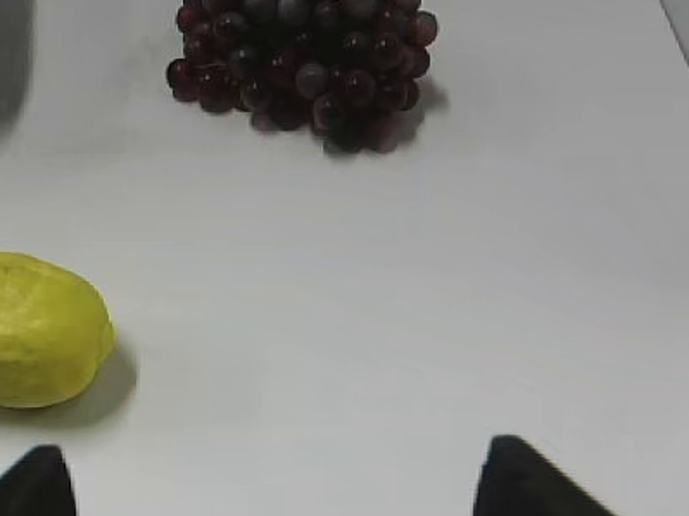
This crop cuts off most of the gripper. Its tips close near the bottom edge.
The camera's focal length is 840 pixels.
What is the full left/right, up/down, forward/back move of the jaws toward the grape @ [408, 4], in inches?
2.9 inches right; 1.8 inches up; 14.9 inches forward
